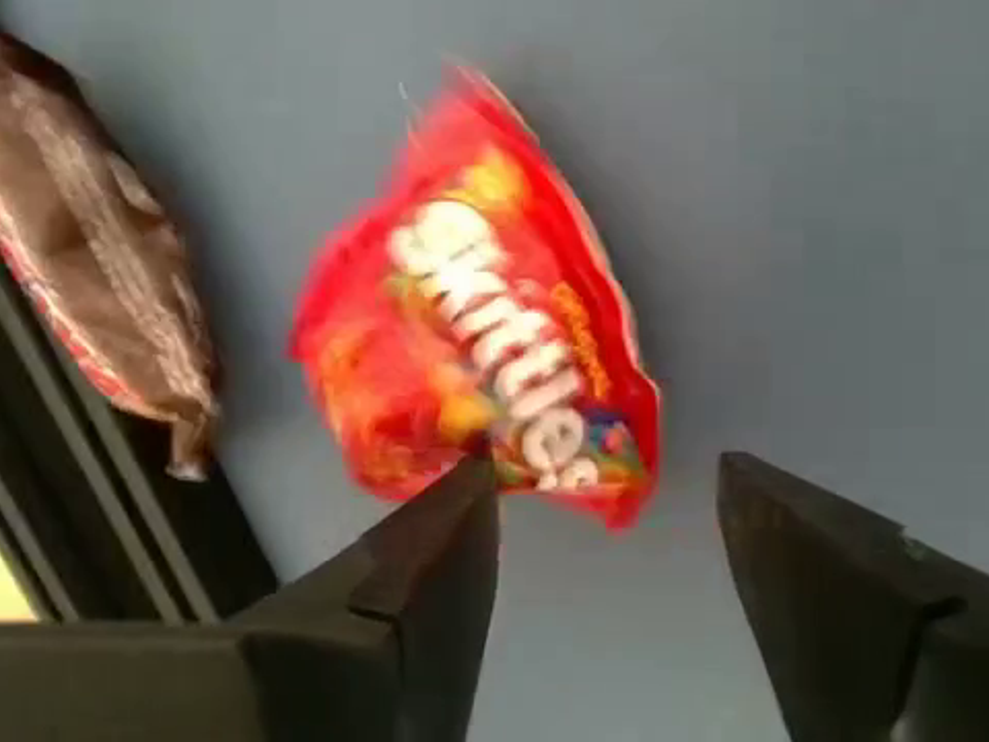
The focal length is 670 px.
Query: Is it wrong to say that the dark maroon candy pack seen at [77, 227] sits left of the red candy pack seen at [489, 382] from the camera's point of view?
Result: no
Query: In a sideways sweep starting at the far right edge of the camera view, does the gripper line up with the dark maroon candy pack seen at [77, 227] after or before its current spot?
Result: after
